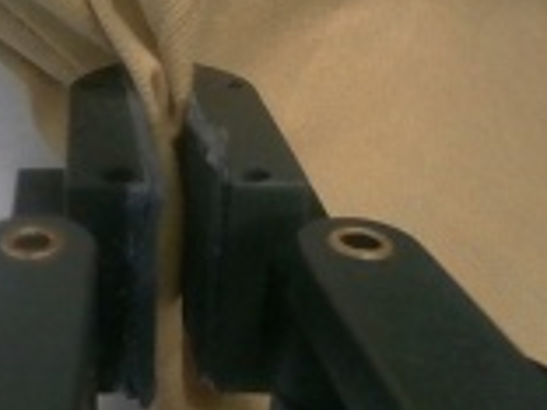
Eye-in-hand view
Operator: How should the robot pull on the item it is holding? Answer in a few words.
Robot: Slowly and gently, without tearing it.
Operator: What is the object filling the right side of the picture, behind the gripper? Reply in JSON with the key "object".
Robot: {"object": "tan fabric"}
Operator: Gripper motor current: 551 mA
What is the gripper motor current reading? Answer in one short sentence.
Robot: The gripper motor current is 551 mA.
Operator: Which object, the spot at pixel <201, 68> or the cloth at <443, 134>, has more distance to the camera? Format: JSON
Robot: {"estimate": "cloth at <443, 134>"}
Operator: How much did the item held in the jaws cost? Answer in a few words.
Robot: Can't tell from the photo.
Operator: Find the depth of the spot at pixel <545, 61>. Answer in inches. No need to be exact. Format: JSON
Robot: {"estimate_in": 7}
